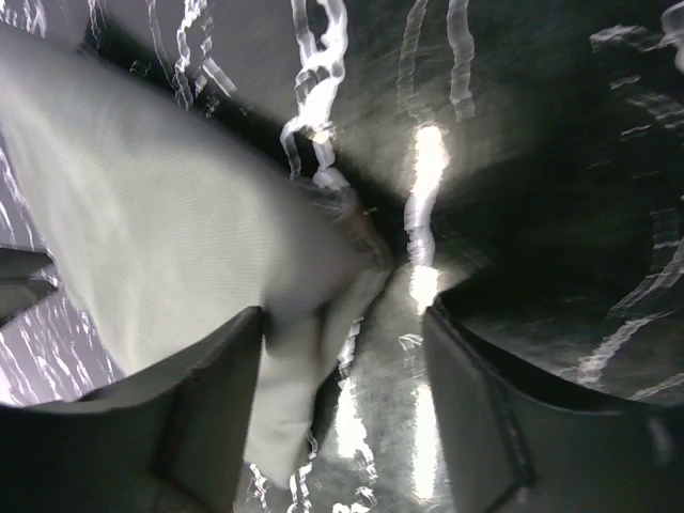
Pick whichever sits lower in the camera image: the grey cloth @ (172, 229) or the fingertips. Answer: the fingertips
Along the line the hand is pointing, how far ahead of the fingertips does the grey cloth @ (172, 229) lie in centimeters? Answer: 4.5cm
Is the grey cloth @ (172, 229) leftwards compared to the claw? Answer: yes
